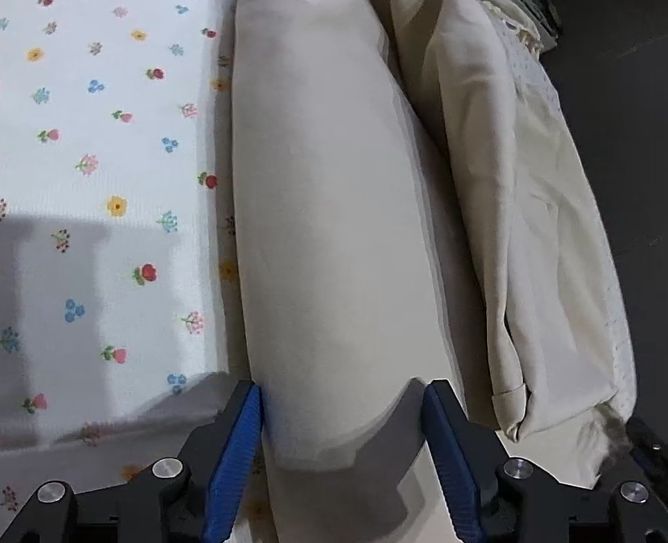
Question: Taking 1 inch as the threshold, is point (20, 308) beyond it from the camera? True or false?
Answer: true

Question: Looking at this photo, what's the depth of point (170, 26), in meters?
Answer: around 0.148 meters

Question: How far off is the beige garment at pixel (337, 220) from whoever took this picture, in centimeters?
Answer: around 12.6 centimeters

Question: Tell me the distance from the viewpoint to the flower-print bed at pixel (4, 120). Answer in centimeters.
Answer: around 9.4 centimeters

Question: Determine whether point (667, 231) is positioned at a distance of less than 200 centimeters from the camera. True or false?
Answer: true

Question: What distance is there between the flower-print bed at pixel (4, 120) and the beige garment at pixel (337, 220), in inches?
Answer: around 4.6 inches

